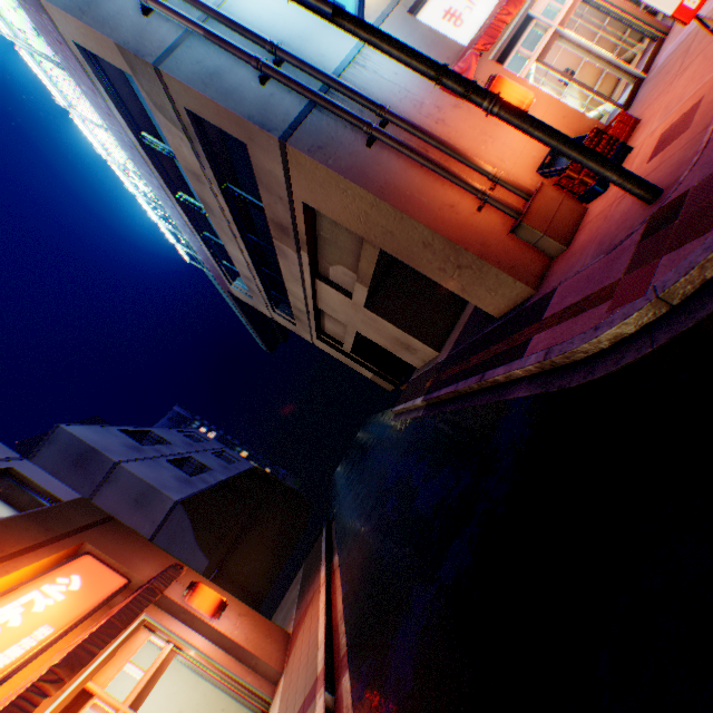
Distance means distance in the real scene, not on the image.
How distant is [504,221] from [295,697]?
959cm

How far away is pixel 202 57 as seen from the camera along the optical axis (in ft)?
23.9

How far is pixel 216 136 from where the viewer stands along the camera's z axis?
30.1 ft

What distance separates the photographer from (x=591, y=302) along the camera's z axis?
448 cm

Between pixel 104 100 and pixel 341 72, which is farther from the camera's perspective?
pixel 104 100

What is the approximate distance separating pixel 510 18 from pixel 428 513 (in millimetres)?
9416

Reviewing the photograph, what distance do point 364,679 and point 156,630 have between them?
525cm

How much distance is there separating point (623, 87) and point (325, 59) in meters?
8.42

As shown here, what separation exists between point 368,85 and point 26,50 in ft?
34.2

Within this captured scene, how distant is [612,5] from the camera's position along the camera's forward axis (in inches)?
344

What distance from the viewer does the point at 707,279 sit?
3.14 meters

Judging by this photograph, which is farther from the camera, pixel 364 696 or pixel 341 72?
pixel 341 72

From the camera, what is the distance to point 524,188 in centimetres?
681

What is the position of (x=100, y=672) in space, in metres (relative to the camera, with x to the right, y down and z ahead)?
(-4.33, 5.35, 6.04)

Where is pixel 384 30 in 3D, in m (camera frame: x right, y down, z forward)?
(0.62, -7.15, 7.82)

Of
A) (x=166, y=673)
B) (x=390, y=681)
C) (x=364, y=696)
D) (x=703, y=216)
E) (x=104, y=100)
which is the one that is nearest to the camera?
(x=703, y=216)

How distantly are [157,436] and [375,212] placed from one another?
21187 millimetres

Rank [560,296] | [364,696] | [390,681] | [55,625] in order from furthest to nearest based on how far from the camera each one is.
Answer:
[55,625] > [560,296] > [364,696] > [390,681]

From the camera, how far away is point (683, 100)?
5453 mm

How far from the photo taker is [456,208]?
276 inches

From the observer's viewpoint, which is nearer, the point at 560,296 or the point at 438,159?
the point at 560,296

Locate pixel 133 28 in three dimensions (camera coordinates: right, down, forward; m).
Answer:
(-4.57, -6.71, 7.29)

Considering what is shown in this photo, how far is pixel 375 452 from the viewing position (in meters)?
14.9
